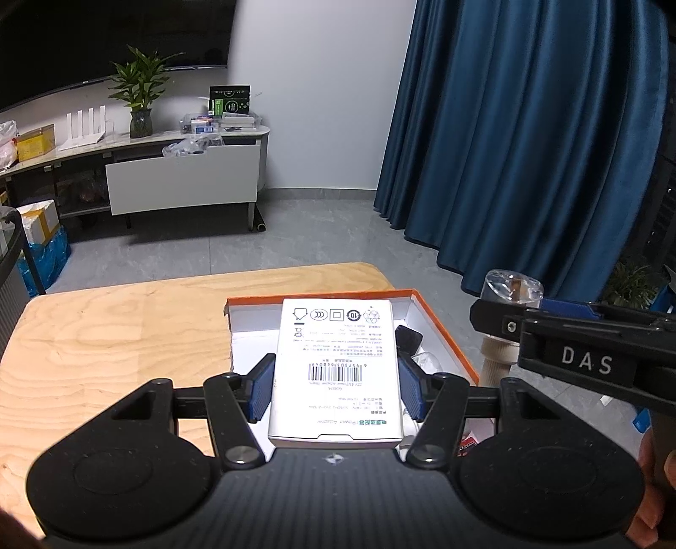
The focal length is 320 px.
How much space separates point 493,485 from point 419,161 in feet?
5.222

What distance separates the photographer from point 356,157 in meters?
1.720

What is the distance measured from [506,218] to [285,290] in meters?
0.953

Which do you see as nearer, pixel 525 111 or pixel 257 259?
pixel 525 111

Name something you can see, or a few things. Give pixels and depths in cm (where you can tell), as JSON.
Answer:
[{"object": "clear bottle", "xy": [510, 286]}, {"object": "wooden table", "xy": [117, 338], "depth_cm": 31.0}, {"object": "white box", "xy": [335, 370], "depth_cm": 14.0}, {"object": "open tray", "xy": [439, 325], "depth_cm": 35.6}]

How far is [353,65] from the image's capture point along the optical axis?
1.348 metres

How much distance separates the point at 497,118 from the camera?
0.974 meters

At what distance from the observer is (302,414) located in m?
0.126

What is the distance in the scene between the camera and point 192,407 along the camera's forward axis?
0.295 ft

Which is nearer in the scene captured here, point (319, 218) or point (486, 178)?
point (486, 178)

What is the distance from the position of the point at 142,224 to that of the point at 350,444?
61.64 inches

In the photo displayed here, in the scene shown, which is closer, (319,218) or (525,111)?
(525,111)

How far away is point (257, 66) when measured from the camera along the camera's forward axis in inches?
48.26

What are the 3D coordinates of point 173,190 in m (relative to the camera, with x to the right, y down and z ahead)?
(-0.621, -0.374, 1.037)

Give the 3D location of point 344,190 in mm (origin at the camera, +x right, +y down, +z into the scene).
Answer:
(42, -594, 1837)

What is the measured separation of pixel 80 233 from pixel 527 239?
198.7cm

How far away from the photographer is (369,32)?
4.073ft

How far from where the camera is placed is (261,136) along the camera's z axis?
1161 mm
